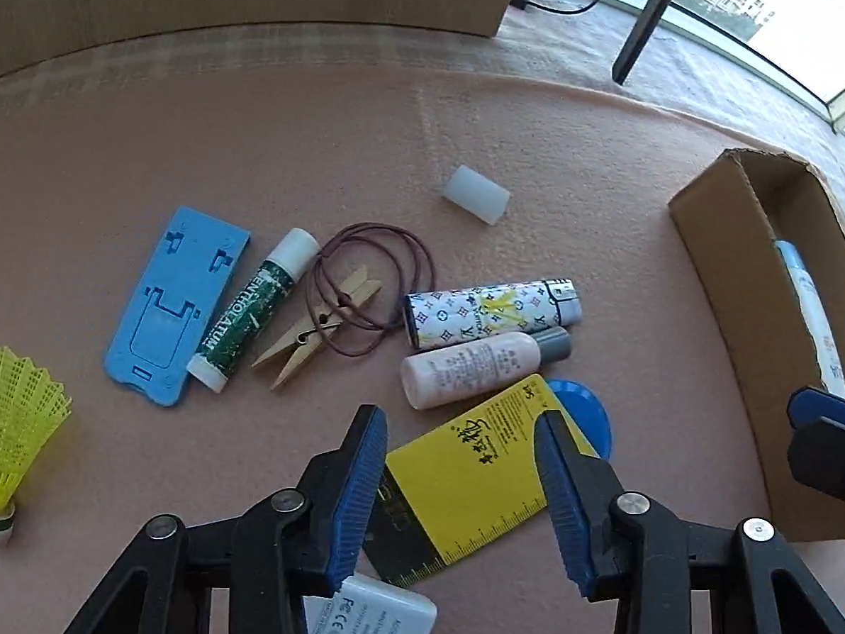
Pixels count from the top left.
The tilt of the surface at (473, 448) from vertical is 78°.
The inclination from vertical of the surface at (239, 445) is 90°.
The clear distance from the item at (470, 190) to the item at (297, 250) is 68 mm.
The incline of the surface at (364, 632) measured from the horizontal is 1°.
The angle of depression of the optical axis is 66°.
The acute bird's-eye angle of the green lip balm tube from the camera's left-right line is 61°.
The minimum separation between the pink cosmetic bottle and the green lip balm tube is 50 mm.
